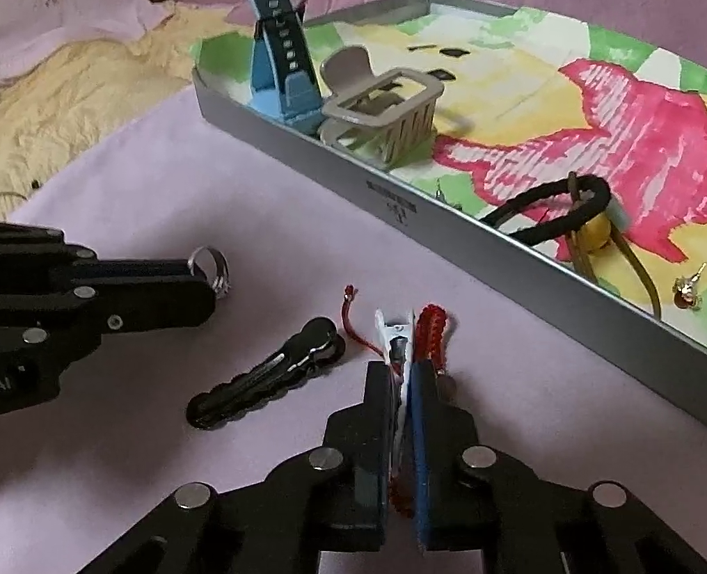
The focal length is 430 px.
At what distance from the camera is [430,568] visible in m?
0.10

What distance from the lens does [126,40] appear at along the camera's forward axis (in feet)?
5.18

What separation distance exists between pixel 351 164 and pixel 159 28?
2075 mm

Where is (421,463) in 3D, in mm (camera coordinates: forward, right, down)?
(82, 13, 36)

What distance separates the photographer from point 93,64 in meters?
1.27

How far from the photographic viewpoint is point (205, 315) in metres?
0.15

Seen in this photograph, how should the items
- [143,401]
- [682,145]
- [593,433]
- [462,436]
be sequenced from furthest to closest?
[682,145]
[143,401]
[593,433]
[462,436]

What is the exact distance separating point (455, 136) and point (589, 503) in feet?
0.63

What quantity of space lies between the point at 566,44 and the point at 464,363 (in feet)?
0.90

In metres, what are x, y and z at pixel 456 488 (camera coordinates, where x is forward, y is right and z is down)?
(0.074, 0.019, 0.039)

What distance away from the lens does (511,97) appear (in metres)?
0.24

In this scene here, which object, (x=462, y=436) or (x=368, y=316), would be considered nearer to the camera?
(x=462, y=436)

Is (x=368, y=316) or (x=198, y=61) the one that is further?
(x=198, y=61)

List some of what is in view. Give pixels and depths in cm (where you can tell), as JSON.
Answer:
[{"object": "red cord bracelet", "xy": [432, 332]}, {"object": "black hair clip", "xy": [267, 375], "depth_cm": 13.3}, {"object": "white hair clip", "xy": [394, 328], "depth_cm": 14.1}, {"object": "small gold earring", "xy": [688, 288], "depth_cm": 12.6}, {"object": "black hair tie", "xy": [556, 210]}, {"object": "table", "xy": [598, 457], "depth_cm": 10.9}]

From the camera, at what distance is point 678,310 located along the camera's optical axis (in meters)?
0.13

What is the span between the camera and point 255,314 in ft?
0.51

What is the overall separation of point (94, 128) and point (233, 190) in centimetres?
99.5

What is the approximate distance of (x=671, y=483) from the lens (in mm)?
97
